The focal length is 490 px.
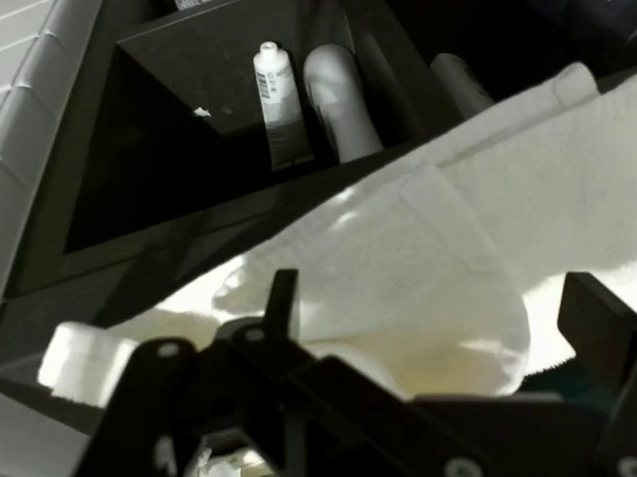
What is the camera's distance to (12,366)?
0.685 feet

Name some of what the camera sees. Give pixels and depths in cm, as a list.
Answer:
- white towel (570, 193): 17.2 cm

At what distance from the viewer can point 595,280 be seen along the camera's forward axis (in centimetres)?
14.3

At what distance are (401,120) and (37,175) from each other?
0.703 ft

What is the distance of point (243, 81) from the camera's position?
1.460 feet

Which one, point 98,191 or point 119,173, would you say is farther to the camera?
point 119,173

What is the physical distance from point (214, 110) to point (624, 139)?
1.217ft

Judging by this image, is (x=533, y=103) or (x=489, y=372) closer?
(x=533, y=103)

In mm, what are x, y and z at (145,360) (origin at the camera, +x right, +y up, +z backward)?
(-37, -26, -105)

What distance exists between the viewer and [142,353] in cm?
10.7

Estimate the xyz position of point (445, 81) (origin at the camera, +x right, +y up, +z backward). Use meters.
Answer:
(0.115, 0.142, -0.433)

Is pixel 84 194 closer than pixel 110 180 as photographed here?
Yes

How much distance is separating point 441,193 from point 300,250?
0.055 m

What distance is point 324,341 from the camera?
18.6 centimetres

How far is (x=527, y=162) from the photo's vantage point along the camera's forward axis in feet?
0.550

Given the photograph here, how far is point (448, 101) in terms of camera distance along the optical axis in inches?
9.42

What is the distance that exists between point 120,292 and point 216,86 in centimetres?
27.9

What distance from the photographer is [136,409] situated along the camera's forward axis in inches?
3.58
